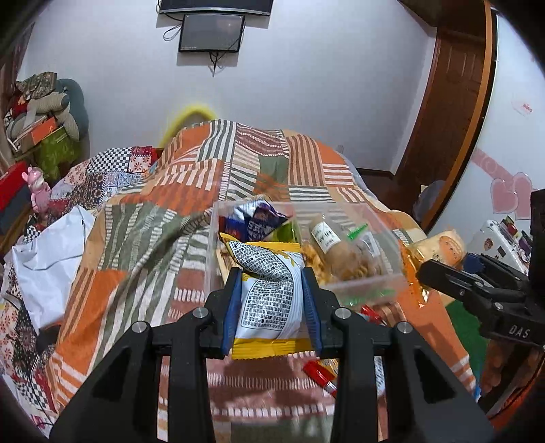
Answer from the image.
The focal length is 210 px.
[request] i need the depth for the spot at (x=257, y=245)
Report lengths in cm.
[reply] 13.2 cm
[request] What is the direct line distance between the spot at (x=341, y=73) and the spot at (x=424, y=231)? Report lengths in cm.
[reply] 137.5 cm
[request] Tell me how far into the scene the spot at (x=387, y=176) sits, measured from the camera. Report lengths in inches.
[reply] 87.7 in
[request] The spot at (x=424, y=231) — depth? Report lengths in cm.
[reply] 120.7 cm
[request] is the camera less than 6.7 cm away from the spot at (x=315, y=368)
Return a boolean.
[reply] false
